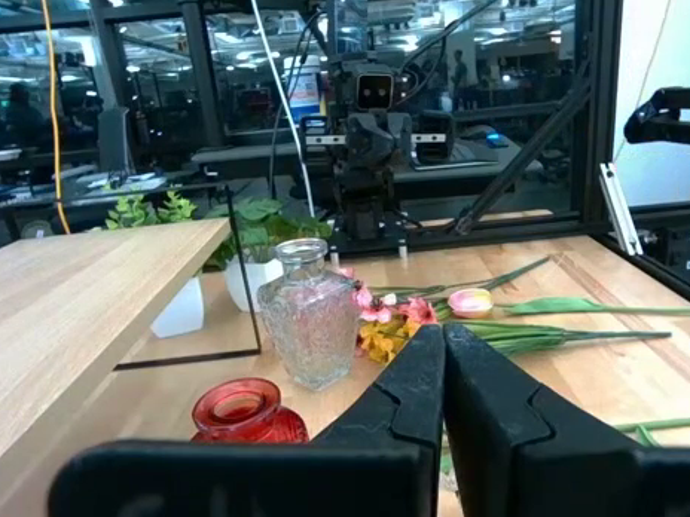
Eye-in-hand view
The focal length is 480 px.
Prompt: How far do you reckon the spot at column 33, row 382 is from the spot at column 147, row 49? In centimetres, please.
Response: 344.8 cm

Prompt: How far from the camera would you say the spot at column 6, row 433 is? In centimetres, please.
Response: 17.8 cm

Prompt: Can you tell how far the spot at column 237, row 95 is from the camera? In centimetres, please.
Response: 121.3 cm

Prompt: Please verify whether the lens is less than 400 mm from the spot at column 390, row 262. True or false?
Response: false

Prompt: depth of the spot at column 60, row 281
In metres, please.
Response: 0.338 m

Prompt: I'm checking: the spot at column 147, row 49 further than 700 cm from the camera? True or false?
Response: false

